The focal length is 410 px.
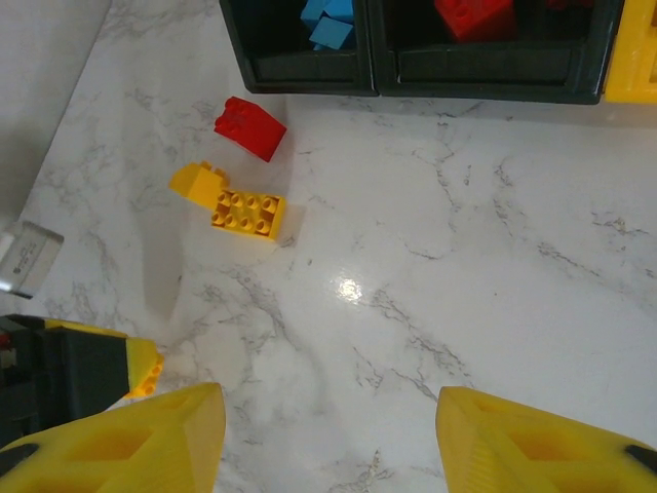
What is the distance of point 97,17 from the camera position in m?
0.613

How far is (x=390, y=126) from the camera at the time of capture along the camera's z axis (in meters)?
0.278

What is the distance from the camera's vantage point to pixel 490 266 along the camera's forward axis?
0.222 meters

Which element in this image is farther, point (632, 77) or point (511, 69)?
point (511, 69)

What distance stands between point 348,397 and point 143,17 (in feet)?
1.725

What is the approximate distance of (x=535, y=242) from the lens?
0.213 m

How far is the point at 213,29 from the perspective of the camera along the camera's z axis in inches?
16.53

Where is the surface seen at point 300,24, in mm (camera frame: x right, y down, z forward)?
(-23, -183, 326)

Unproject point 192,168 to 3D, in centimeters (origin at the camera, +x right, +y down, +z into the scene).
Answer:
(-11.0, -6.6, 32.7)

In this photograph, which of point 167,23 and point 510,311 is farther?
point 167,23

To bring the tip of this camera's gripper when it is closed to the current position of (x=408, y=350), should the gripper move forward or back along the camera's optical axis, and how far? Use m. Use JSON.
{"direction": "forward", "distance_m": 0.141}

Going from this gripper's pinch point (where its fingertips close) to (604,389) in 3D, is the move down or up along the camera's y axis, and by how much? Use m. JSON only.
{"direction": "down", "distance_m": 0.028}

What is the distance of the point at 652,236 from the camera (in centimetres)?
18.8

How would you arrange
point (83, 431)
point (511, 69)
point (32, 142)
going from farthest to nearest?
point (32, 142), point (511, 69), point (83, 431)

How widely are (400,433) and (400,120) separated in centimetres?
19.7

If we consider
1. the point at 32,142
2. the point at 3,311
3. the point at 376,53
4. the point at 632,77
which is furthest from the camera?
the point at 32,142

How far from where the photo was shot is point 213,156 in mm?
368

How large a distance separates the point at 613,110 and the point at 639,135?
0.019m

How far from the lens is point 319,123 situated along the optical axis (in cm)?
31.1

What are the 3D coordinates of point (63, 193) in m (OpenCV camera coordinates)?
(-0.333, -0.071, 0.502)

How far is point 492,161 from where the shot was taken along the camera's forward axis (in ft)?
0.772

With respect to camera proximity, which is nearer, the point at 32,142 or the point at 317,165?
the point at 317,165

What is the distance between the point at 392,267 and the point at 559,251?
92 millimetres

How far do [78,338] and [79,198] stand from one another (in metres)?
0.299

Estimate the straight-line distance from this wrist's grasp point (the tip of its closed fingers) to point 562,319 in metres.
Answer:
0.156

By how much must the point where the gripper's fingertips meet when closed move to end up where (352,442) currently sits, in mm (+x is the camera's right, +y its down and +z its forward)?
(14, 77, 144)

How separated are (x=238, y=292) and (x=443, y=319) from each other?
0.521 ft
